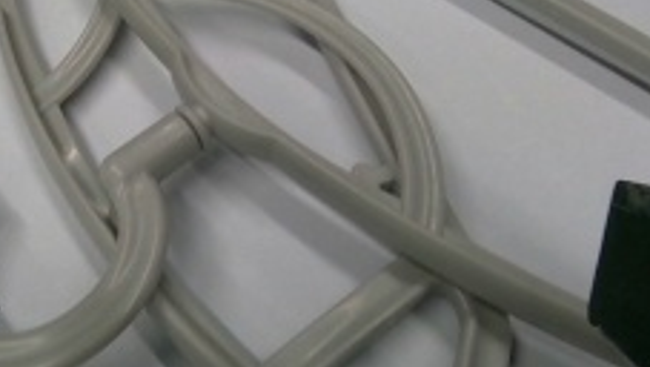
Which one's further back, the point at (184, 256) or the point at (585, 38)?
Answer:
The point at (585, 38).
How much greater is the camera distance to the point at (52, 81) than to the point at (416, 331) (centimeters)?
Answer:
2.7 centimeters.
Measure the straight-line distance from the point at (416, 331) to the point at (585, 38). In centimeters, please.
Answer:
10.6 centimeters.
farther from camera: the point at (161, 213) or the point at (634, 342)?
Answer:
The point at (161, 213).
